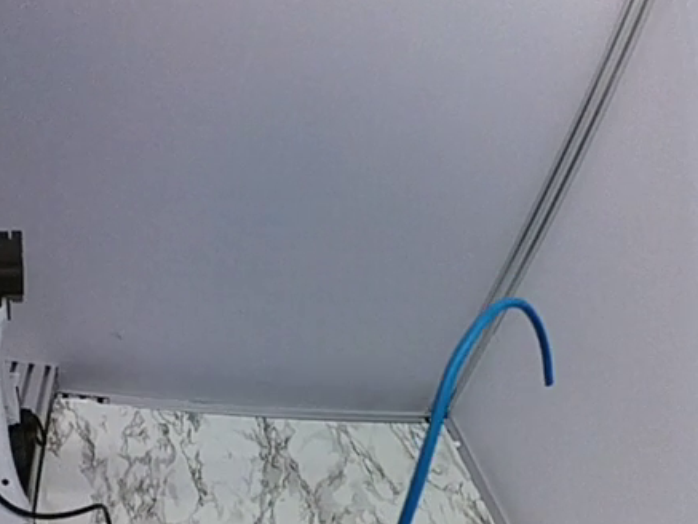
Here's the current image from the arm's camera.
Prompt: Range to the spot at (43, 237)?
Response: Approximately 71.2 cm.

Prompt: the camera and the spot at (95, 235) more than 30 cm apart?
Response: Yes

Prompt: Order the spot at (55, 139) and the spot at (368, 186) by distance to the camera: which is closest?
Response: That would be the spot at (55, 139).

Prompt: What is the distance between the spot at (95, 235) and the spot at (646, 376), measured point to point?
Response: Approximately 79.0 cm.

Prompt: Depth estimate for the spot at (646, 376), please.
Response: I'd estimate 65.4 cm.

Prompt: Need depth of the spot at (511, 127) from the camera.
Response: About 82.3 cm from the camera.

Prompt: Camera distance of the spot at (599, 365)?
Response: I'd say 73.7 cm.

